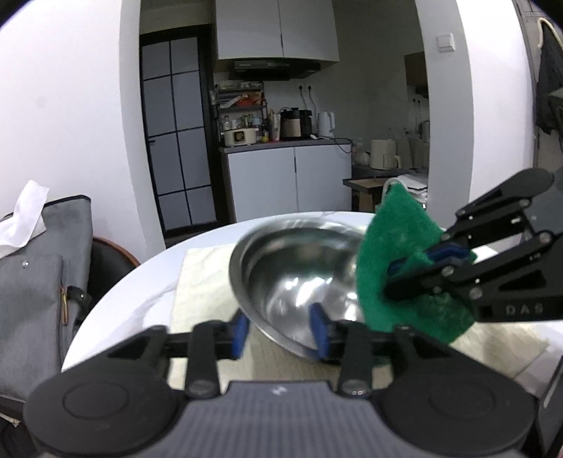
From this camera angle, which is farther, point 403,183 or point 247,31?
point 247,31

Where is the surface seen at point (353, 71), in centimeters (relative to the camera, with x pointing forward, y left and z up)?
(201.1, -72.3, 172.1)

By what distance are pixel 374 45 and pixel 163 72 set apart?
6.436 ft

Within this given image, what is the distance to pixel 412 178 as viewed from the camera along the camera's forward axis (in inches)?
46.85

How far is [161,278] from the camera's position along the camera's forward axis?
29.8cm

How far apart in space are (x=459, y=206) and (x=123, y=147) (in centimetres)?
117.1

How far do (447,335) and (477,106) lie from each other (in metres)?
1.046

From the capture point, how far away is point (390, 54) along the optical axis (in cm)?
171.3

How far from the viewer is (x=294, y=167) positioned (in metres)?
1.792

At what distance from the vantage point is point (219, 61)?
1.461 m

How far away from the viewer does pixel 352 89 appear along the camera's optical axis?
6.863 feet

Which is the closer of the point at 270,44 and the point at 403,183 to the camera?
the point at 403,183

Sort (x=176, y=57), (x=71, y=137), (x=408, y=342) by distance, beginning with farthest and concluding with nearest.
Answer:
(x=176, y=57) → (x=71, y=137) → (x=408, y=342)

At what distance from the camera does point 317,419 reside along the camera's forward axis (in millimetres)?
44

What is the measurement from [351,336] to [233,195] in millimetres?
1738

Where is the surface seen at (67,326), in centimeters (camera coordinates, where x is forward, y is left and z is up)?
(30.5, 34.4, -12.6)

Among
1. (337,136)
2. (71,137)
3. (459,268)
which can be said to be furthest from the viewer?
(337,136)

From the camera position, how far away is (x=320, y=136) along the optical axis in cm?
195.3

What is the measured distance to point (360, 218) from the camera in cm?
43.8

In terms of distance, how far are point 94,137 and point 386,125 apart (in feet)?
7.798

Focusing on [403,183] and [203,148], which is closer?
[403,183]

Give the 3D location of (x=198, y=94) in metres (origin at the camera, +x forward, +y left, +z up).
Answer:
(1.824, 0.668, 1.292)

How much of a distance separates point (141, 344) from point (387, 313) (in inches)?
5.39
